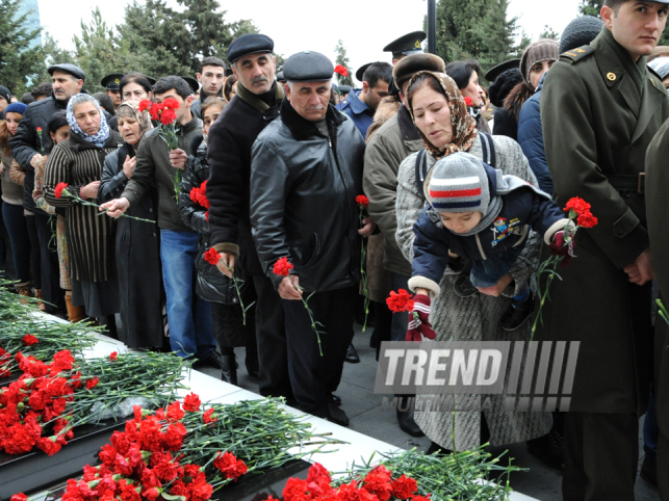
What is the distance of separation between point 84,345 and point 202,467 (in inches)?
61.6

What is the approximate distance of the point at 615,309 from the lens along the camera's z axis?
237cm

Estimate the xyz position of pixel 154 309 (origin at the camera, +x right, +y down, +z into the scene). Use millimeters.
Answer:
(-1341, 438, 4746)

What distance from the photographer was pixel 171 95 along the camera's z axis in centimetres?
458

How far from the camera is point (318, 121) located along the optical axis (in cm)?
331

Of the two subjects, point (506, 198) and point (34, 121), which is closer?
point (506, 198)

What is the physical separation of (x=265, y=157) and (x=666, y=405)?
206 cm

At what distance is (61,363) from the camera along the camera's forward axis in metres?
2.69

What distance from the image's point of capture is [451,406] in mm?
2733

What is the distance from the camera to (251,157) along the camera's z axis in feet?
11.4

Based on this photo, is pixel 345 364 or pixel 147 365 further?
pixel 345 364

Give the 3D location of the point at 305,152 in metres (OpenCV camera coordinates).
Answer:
(-0.15, -0.50, 3.23)

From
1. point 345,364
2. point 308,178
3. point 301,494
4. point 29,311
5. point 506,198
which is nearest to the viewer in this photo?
point 301,494

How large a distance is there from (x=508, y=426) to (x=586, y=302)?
707mm

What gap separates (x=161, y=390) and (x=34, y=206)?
4.63 m

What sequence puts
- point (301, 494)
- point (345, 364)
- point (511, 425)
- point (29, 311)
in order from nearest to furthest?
point (301, 494)
point (511, 425)
point (29, 311)
point (345, 364)

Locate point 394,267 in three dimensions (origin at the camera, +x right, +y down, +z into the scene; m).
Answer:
(0.33, 0.09, 3.52)

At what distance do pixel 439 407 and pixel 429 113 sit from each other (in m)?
1.26

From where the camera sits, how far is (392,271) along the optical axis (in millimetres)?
3570

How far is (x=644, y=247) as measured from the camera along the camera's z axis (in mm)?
2280

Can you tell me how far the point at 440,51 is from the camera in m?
18.9

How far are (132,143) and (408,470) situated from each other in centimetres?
365
